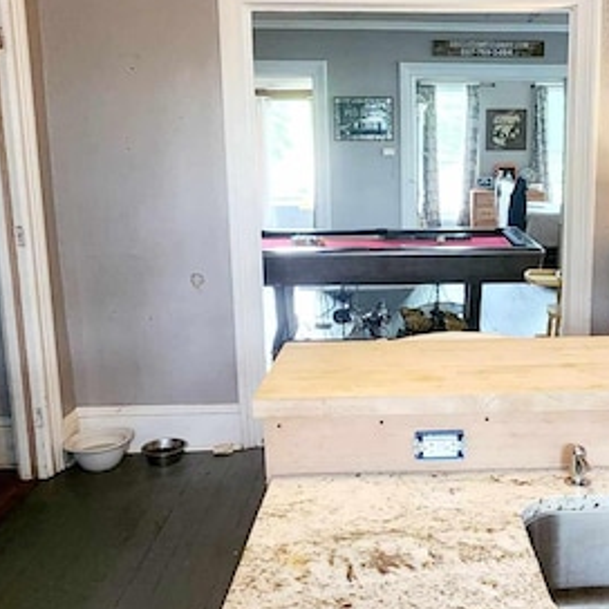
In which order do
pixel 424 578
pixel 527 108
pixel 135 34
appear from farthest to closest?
pixel 527 108, pixel 135 34, pixel 424 578

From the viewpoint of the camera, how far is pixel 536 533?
1.32 m

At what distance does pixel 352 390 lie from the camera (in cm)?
147

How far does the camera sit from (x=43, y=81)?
365 cm

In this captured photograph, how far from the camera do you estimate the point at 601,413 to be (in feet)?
4.56

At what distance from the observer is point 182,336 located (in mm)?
3831

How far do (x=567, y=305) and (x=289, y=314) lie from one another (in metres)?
2.62

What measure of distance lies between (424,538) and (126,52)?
2969 mm

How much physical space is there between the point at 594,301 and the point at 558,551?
8.06ft

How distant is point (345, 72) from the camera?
7.68m

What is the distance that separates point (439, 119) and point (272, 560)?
23.8ft

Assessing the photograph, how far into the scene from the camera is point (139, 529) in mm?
3163

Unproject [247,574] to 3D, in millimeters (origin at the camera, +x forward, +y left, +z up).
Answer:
(1176, 75, -397)

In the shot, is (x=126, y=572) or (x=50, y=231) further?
(x=50, y=231)

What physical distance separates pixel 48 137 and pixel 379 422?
108 inches

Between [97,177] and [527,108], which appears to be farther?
[527,108]

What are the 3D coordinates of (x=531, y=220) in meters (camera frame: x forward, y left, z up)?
(8.19, -2.52, 0.92)

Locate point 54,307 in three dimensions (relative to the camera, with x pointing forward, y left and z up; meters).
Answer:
(3.76, 1.09, -0.01)

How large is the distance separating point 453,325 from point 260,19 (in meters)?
3.73

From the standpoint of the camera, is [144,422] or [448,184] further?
[448,184]

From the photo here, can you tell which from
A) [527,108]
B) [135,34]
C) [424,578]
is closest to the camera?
[424,578]

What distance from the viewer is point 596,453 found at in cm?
141

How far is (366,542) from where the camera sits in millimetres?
1231
